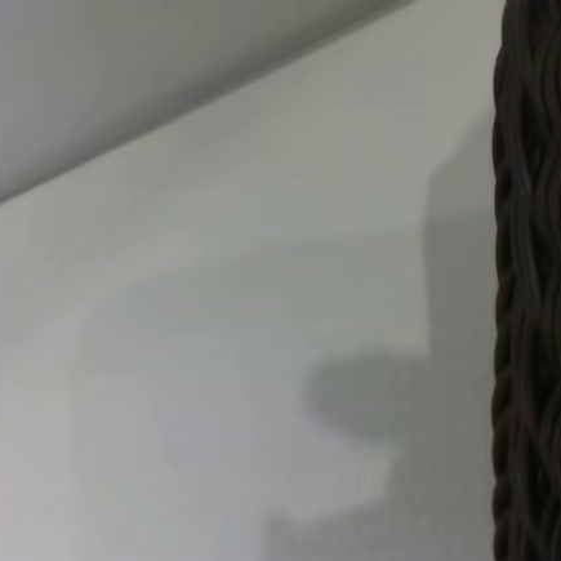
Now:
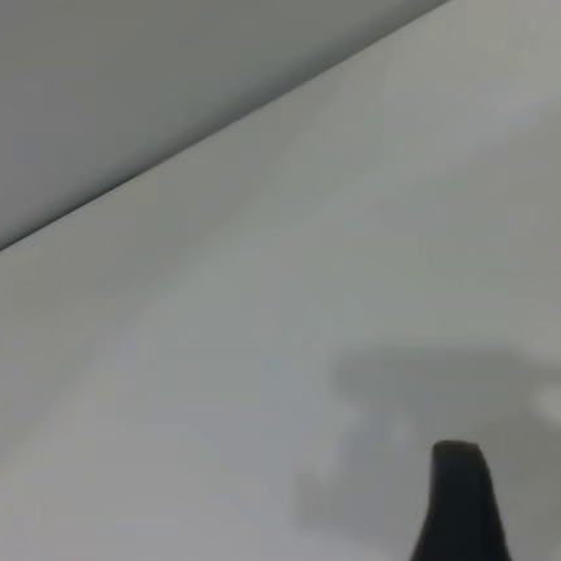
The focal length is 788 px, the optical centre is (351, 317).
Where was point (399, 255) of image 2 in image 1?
[293, 342]
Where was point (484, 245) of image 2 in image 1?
[402, 336]
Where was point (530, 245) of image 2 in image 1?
[461, 340]
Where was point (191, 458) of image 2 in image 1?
out of view
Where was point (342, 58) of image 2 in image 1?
[241, 87]
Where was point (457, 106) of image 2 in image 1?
[378, 156]
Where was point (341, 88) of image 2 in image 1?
[235, 123]
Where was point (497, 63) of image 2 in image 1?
[431, 106]
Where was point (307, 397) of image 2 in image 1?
[159, 525]
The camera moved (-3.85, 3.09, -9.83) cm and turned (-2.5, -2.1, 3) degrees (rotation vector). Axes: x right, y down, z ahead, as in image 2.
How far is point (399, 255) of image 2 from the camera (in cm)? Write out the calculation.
Match in image 1: (293, 342)
Lens distortion: small
Without the rotation = (293, 342) rotated by (2.5, 2.1, -3) degrees = (322, 310)
Parallax in x = 322 − 399 = -77 px
Pixels from centre = 322 − 351 = -29 px
Depth = (focal length × move right − pixels from centre × move ahead) / parallax = (788 × (-3.85) − (-29) × (-9.83)) / (-77) = (-3033.8 − 285.07) / (-77) = -3318.87 / (-77) = 43.1 cm
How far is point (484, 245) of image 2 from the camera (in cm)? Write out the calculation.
Match in image 1: (402, 336)
Lens distortion: small
Without the rotation = (402, 336) rotated by (2.5, 2.1, -3) degrees = (431, 298)
Parallax in x = 431 − 484 = -53 px
Pixels from centre = 431 − 351 = 80 px
Depth = (focal length × move right − pixels from centre × move ahead) / parallax = (788 × (-3.85) − 80 × (-9.83)) / (-53) = (-3033.8 − (-786.4)) / (-53) = -2247.4 / (-53) = 42.4 cm
